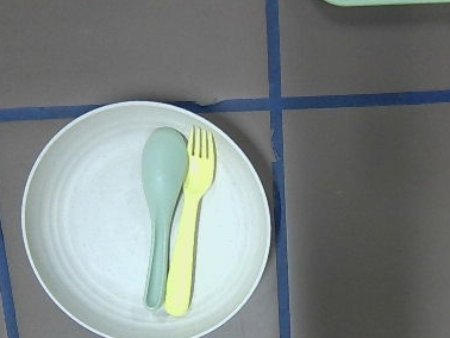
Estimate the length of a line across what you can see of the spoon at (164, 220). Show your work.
Real span ~ 14.0 cm
Edges: (164, 127), (164, 294)
Apparent span = 294 - 127 = 167 px
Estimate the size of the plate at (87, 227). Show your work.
Real span ~ 19.8 cm
Edges: (34, 167), (258, 280)
Apparent span = sqrt((258 - 34)**2 + (280 - 167)**2) = 251 px
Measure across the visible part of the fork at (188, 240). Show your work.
Real span ~ 15.6 cm
Edges: (177, 316), (205, 130)
Apparent span = sqrt((205 - 177)**2 + (316 - 130)**2) = 188 px
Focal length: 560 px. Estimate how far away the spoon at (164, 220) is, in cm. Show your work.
Depth = focal length * real span / apparent span = 560 * 14.0 / 167 = 46.9 cm
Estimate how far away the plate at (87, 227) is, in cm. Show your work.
Depth = focal length * real span / apparent span = 560 * 19.8 / 251 = 44.2 cm
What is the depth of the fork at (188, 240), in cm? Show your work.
Depth = focal length * real span / apparent span = 560 * 15.6 / 188 = 46.5 cm
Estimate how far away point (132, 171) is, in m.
0.46
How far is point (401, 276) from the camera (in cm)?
48.1
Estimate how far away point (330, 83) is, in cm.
44.5
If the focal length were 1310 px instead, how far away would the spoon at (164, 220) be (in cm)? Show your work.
Depth = focal length * real span / apparent span = 1310 * 14.0 / 167 = 109.8 cm
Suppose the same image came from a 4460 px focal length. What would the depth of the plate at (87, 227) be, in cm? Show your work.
Depth = focal length * real span / apparent span = 4460 * 19.8 / 251 = 351.8 cm
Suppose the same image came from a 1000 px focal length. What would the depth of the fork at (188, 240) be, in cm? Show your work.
Depth = focal length * real span / apparent span = 1000 * 15.6 / 188 = 83.0 cm
